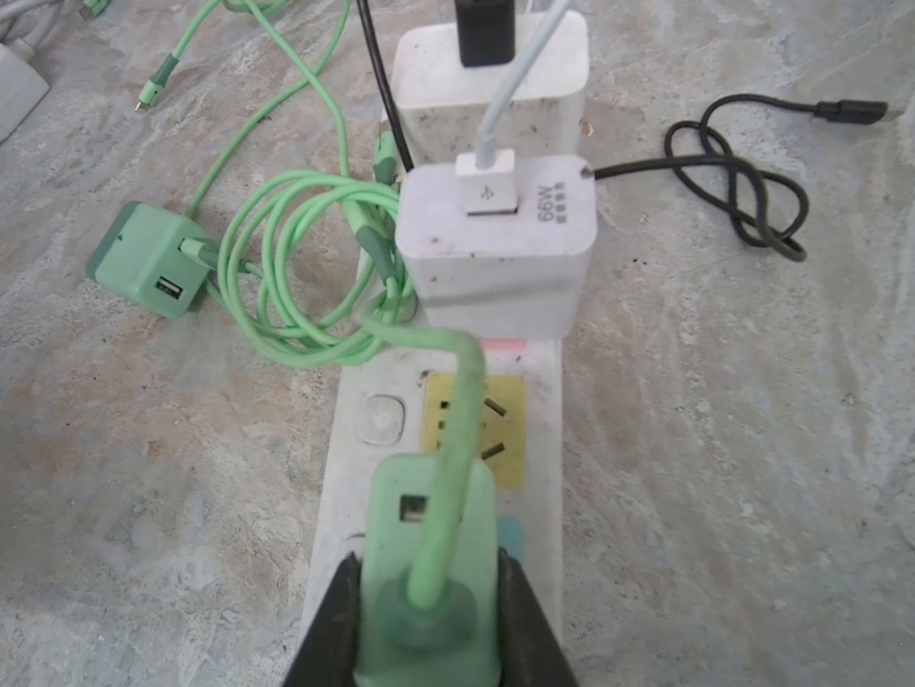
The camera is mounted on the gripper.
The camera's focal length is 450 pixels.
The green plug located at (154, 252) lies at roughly 0.200 m from the camera.
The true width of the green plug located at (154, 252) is 0.051 m.
